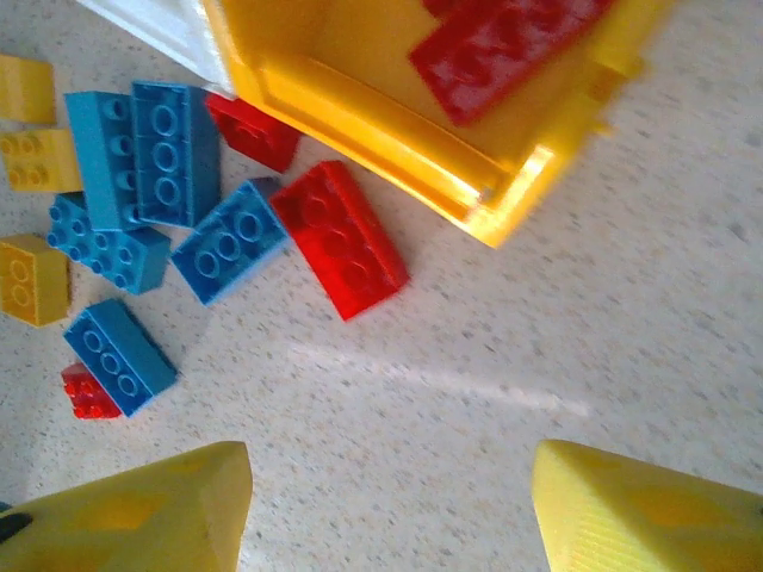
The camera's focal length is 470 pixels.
Which way — right or left — should the gripper move to line up with the blue brick located at column 240, row 235?
A: left
B: right
=> A
The blue brick located at column 240, row 235 stays where it is. Does the yellow bin located at column 322, row 64 need to move up or down in the image to get there?
A: up
B: down
=> B
would the gripper's fingertips end up short of the yellow bin located at column 322, row 64 after going 5.4 centimetres forward?
A: No
B: Yes
=> B
To line up with the yellow bin located at column 322, row 64, should the gripper slide right or left?
A: left
B: right
=> A
